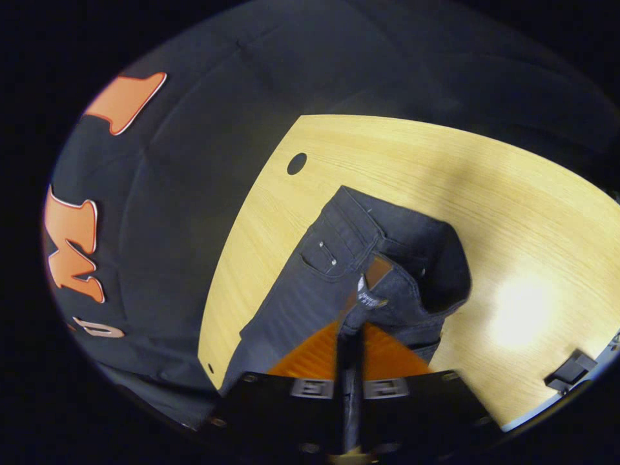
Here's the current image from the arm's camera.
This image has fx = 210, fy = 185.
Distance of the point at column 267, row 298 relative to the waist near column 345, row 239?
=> 18.5cm
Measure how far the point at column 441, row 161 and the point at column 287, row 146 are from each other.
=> 33.9cm
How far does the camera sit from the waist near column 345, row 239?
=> 24.4cm
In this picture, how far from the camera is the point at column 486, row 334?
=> 11.3cm
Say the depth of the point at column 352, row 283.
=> 21.7cm
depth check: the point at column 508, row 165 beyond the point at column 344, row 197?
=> No
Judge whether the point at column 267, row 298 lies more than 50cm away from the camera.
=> No
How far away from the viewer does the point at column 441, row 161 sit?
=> 18.9cm
